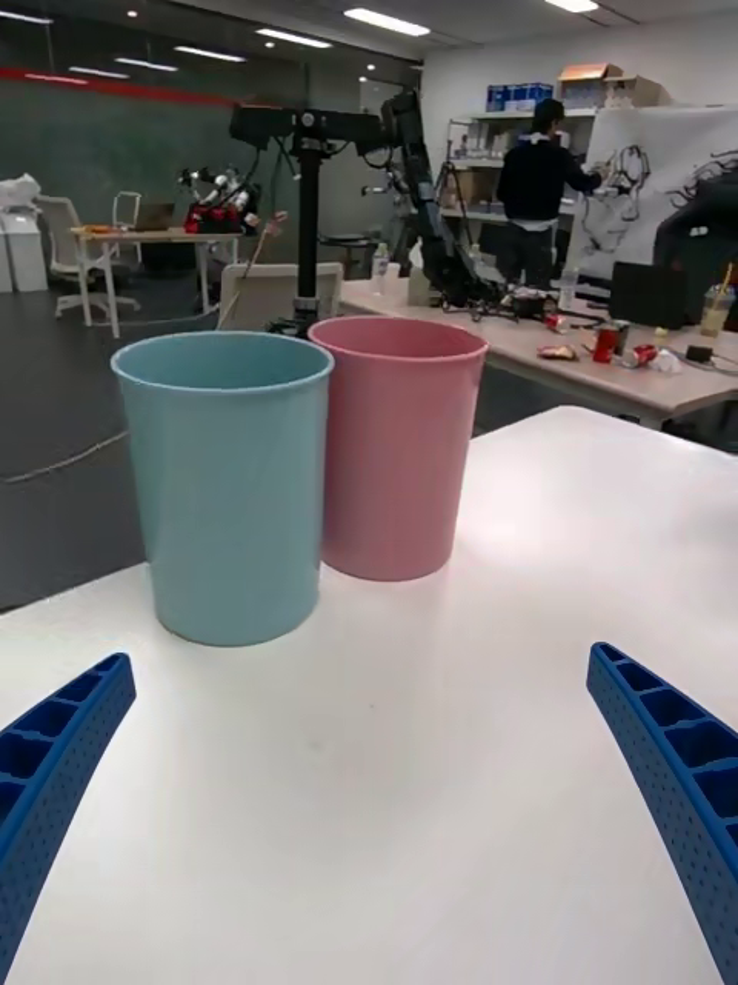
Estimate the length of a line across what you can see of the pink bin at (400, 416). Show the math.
Actual size: about 26.5 cm
Opposite edges: (398, 319), (398, 579)
Apparent size = 579 - 319 = 260 px
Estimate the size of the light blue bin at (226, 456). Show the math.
Actual size: about 26.6 cm
Opposite edges: (222, 333), (222, 644)
Apparent size = 644 - 333 = 311 px
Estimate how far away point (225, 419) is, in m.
0.398
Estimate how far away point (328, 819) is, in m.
0.362
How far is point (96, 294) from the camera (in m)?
5.058
